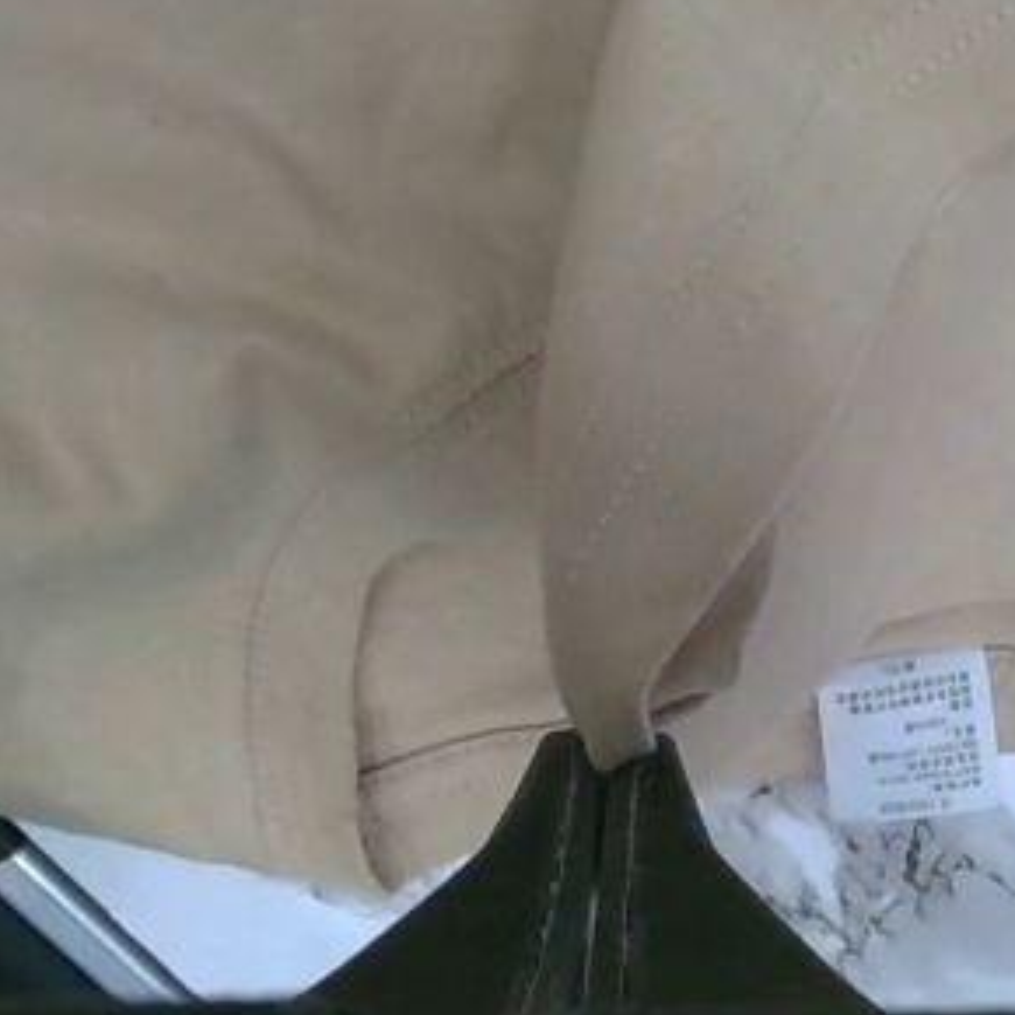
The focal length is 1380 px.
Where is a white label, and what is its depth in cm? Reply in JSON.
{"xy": [908, 722], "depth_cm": 24.6}
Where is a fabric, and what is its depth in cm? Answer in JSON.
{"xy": [260, 278], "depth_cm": 20.0}
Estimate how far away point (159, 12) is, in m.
0.182
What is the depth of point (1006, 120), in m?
0.191
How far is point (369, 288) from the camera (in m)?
0.204
